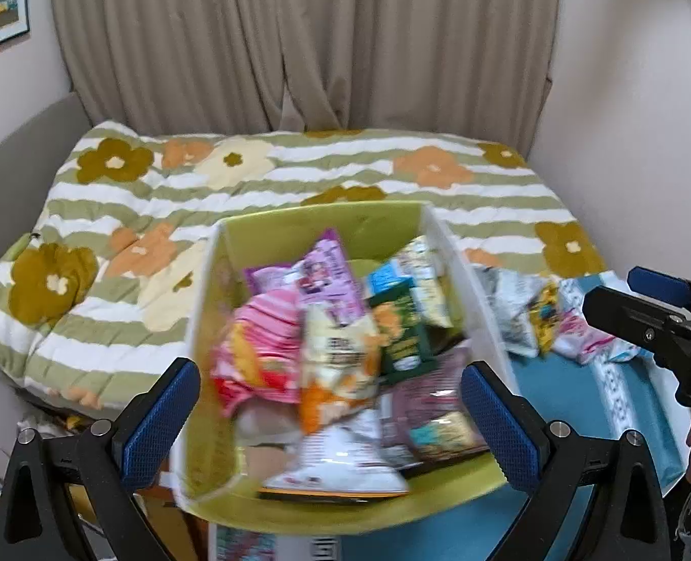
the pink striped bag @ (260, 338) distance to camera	23.9 centimeters
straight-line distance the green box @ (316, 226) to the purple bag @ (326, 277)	6.7 centimeters
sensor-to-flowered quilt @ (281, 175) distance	94.4 centimeters
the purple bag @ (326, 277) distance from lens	33.4 centimeters
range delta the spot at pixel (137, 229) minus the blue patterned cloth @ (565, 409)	42.8 centimeters
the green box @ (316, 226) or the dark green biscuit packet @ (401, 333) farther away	the green box
